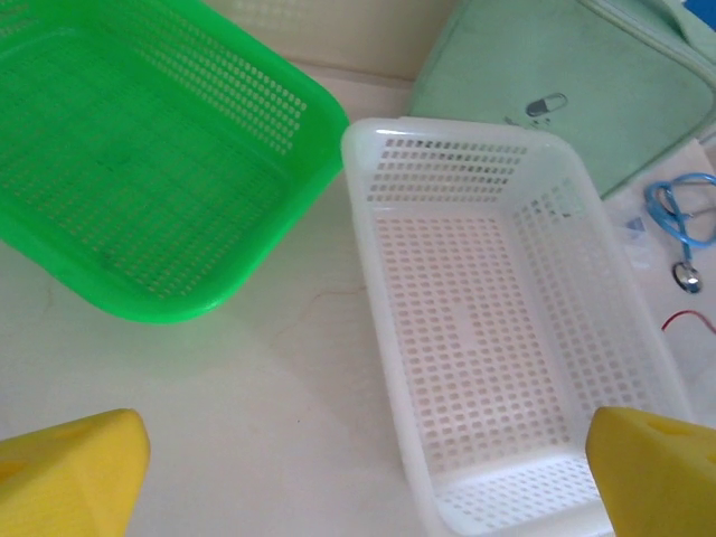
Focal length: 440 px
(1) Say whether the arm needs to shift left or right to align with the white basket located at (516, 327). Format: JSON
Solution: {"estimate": "right"}
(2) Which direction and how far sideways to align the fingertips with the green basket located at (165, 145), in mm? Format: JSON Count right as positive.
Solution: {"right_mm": -195}
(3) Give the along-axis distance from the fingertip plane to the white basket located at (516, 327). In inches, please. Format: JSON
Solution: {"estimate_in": 12.7}
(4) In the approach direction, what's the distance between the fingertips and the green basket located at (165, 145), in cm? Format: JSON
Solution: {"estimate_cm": 37.1}
